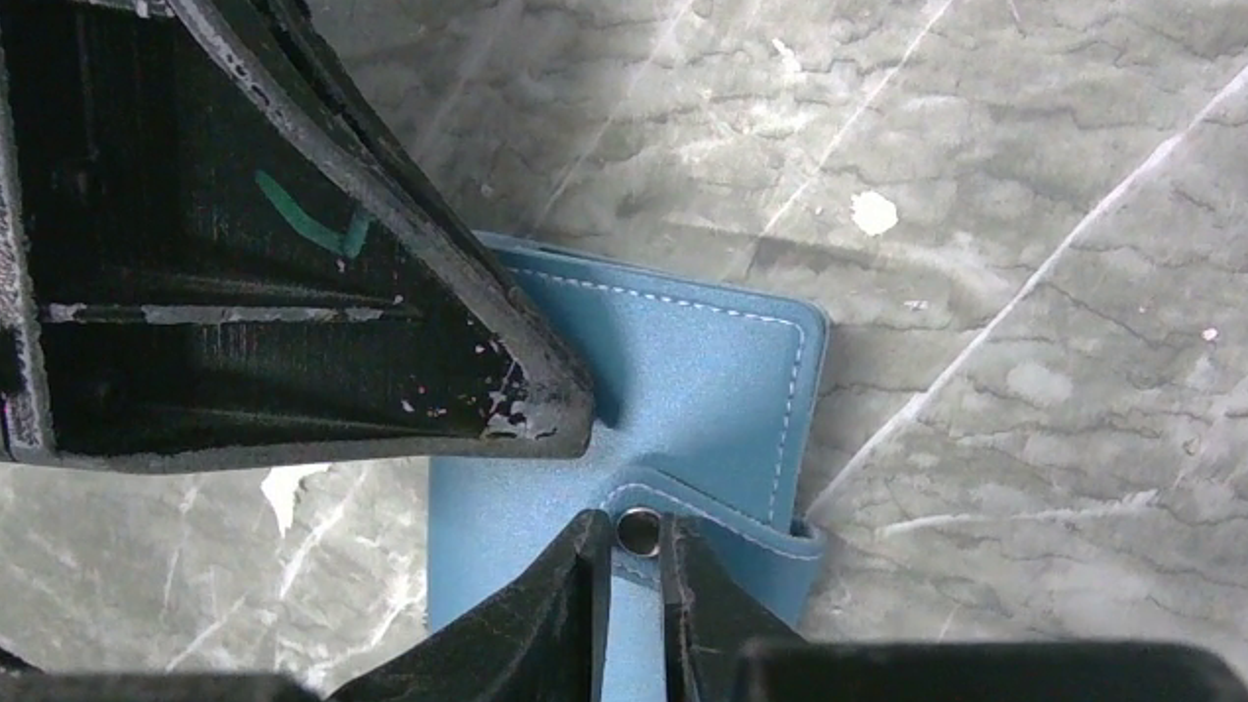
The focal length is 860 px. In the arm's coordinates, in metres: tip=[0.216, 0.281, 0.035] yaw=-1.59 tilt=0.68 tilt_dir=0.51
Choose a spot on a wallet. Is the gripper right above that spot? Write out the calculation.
Wallet: pixel (702, 354)
Where the gripper would land: (655, 513)
Offset right in the picture ≈ 0.008 m
Offset up in the picture ≈ 0.029 m
Picture right, in the arm's axes = (cos(yaw), sin(yaw)) = (cos(-1.59), sin(-1.59)) = (-0.019, -1.000)
Picture up, in the arm's axes = (-sin(yaw), cos(yaw)) = (1.000, -0.019)
Move = offset right * picture right + offset up * picture up = 0.008 * (-0.019, -1.000) + 0.029 * (1.000, -0.019) = (0.029, -0.009) m
Goal = tip + move = (0.216, 0.281) + (0.029, -0.009) = (0.245, 0.272) m
Length of the move = sqrt(0.029^2 + (-0.009)^2) = 0.030 m
Lined up (within 0.02 m)? 0.030 >= 0.02, so no
